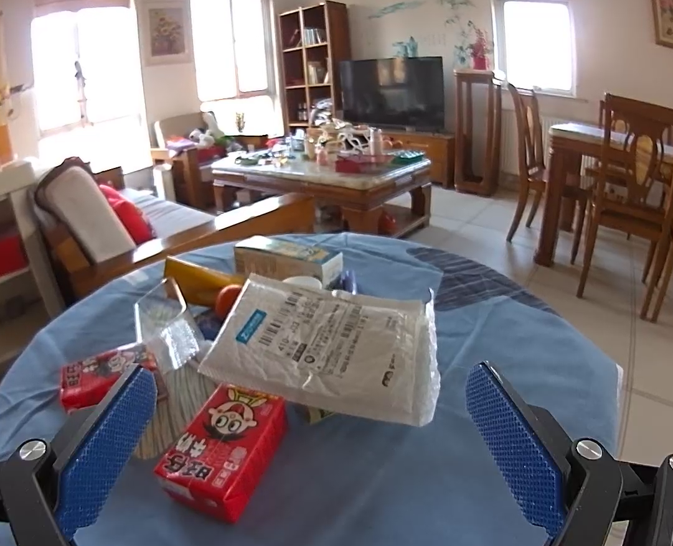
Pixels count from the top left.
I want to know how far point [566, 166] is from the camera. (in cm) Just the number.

181.2

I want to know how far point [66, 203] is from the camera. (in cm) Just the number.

80.2

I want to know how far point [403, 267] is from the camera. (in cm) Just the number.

46.6

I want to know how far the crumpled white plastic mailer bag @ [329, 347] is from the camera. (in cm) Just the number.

26.6

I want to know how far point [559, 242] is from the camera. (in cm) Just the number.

229.2

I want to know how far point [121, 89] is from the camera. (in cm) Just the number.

292.5

